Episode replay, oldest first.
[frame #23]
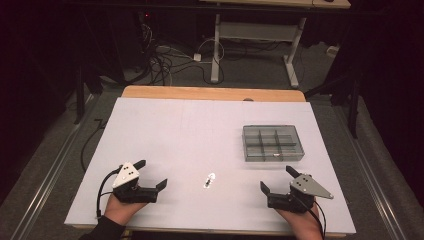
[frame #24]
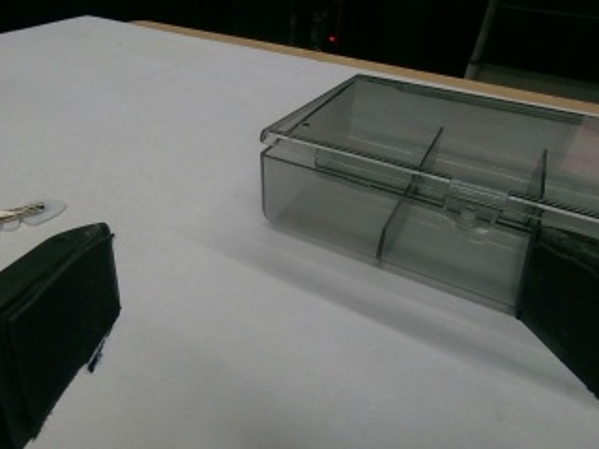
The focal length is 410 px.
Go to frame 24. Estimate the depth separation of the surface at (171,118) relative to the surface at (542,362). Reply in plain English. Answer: Roughly 160 mm farther from the camera.
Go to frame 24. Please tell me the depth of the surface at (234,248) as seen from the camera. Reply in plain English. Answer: Roughly 199 mm from the viewpoint.
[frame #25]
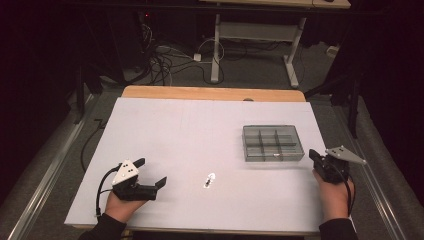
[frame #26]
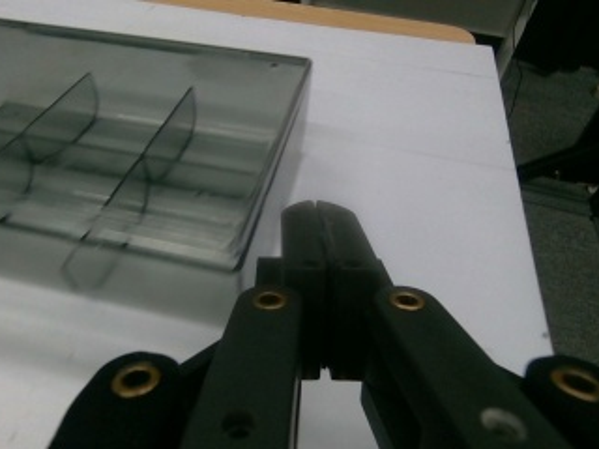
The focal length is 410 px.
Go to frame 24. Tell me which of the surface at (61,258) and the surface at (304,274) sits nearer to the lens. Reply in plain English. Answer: The surface at (61,258) is closer to the camera.
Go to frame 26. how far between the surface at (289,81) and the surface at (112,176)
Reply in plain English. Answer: 99 mm
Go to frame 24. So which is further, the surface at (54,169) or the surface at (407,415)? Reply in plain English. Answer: I'd go with the surface at (54,169).
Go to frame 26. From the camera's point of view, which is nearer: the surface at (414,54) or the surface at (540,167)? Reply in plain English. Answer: Looks like the surface at (414,54).
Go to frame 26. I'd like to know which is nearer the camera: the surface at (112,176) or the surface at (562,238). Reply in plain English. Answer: The surface at (112,176), by the look of it.
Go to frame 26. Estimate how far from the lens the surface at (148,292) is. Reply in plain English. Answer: Estimated at 144 mm.
